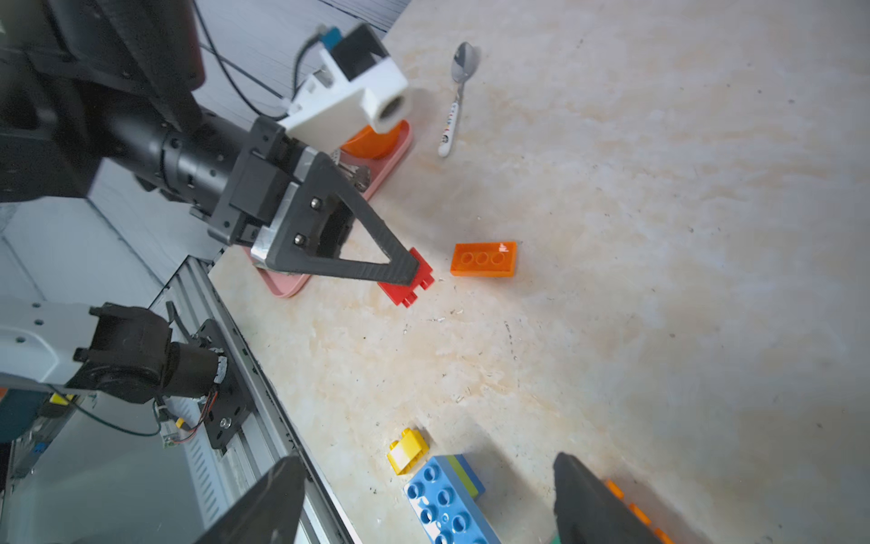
**Question:** Say whether the orange brick at (484, 259) is left of the gripper. True or false?
**Answer:** False.

**Question:** In the wrist image, what vertical offset does the spoon have from the end effector's pointing axis? Roughly is fine. Don't use digits.
**Answer:** Up by five inches.

**Question:** I want to know how far the orange brick at (484, 259) is from the camera. Roughly is fine. Don't use digits.
**Answer:** Twelve inches.

**Question:** does the gripper need to shift right to line up with the spoon
True or false?
**Answer:** True.

**Question:** Give the straight-line distance between the red brick at (420, 279) and the tool tip. Roughly is fine. Don't use digits.
**Answer:** Four inches.

**Question:** Does the TCP fall short of the spoon after 23 inches along its heading? True or false?
**Answer:** False.

